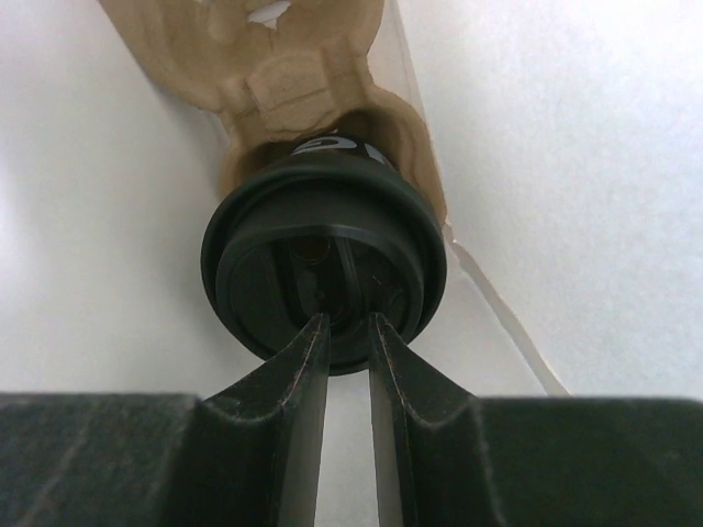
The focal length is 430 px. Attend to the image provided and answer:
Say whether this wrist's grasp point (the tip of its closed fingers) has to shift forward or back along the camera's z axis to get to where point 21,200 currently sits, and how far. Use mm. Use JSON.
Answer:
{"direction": "forward", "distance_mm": 36}

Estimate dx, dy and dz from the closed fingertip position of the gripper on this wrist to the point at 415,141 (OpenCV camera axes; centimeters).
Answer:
(3.3, -8.1, 6.1)

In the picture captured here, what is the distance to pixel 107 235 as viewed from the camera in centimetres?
21.1

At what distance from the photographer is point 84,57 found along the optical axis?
0.19 m

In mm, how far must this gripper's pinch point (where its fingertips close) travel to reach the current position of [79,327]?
147

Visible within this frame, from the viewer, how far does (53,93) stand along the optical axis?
18.6cm

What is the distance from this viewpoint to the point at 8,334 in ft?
0.63

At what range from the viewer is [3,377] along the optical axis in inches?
7.62

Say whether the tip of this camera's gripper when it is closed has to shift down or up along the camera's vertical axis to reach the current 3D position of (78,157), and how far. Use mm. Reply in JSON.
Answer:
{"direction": "up", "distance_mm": 70}

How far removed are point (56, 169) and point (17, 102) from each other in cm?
2.9

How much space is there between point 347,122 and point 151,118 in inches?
3.84

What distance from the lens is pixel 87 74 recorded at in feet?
0.63

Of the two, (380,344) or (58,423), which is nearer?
(58,423)

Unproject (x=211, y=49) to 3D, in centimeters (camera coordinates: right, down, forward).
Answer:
(-6.7, -10.4, 20.3)

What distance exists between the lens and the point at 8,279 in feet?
0.62

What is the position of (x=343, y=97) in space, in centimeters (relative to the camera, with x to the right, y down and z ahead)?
(-0.4, -7.9, 19.9)

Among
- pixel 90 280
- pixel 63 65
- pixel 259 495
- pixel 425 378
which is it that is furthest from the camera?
pixel 90 280

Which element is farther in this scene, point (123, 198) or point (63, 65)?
point (123, 198)

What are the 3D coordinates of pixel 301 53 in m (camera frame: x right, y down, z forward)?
(-0.022, -0.094, 0.188)

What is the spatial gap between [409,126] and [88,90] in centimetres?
14.8

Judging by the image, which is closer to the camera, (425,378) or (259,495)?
(259,495)

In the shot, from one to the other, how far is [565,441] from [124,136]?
0.753 ft

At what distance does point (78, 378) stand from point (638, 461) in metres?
0.25

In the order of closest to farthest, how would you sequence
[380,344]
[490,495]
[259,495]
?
[490,495] < [259,495] < [380,344]

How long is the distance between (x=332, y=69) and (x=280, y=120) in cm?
3.4

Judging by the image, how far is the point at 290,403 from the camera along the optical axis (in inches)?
2.89

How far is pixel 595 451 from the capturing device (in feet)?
0.10
